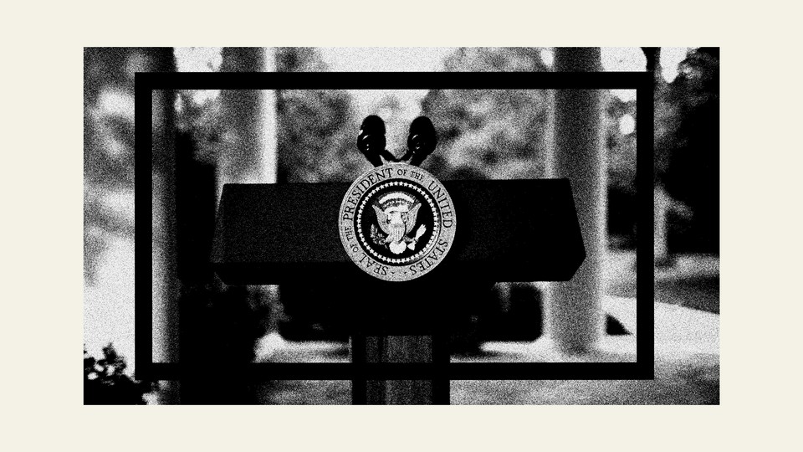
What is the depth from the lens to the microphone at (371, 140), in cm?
260.0
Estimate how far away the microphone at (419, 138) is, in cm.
260.4
